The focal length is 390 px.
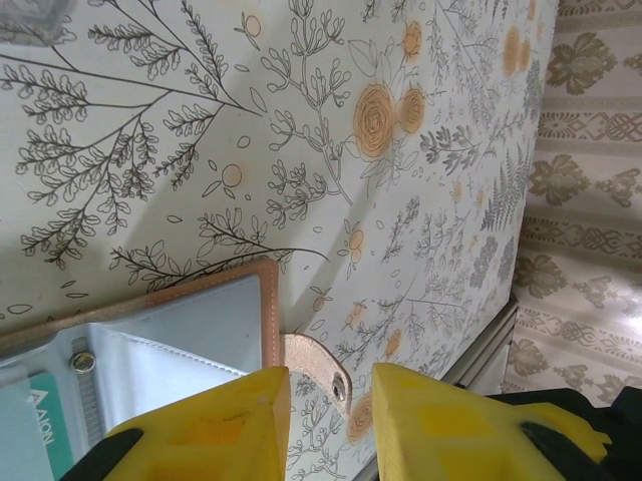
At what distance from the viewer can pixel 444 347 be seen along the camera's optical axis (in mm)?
384

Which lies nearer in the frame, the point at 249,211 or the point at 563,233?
the point at 249,211

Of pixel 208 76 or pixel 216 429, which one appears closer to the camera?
pixel 216 429

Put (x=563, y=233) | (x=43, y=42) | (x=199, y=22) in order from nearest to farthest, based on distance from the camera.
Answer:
(x=43, y=42), (x=199, y=22), (x=563, y=233)

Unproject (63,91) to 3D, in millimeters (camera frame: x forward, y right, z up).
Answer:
(103, -69, 40)

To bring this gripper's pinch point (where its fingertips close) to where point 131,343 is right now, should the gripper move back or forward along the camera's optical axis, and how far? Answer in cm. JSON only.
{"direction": "forward", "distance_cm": 3.0}

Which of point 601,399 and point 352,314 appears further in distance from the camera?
point 601,399

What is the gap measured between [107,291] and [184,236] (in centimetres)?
3.0

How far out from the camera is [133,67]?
0.115m

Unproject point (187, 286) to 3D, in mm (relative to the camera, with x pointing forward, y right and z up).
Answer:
(140, -49, -16)

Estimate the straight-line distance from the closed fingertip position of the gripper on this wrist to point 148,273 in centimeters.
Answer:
7.7

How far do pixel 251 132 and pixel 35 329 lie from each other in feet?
0.314

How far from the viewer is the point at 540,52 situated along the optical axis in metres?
0.409

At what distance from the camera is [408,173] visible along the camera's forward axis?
0.831ft

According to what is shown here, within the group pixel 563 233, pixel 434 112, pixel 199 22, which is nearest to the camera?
pixel 199 22

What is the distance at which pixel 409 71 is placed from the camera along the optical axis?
22.8cm

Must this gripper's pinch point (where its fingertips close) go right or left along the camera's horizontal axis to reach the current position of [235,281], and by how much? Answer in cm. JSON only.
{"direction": "left", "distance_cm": 3.6}

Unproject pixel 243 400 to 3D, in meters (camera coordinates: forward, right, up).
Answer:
(0.074, -0.015, -0.030)

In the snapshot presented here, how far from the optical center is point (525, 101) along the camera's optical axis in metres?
0.407

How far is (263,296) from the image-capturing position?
0.547 ft

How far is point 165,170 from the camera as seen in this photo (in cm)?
12.9

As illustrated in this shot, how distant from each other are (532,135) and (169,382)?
465mm

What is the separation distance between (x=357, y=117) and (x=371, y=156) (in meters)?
0.025

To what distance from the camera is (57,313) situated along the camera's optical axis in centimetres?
11.4

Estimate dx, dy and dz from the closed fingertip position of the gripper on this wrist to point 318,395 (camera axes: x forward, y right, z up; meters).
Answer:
(0.136, -0.005, -0.056)

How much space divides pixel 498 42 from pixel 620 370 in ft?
1.571

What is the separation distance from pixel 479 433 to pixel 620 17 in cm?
55.6
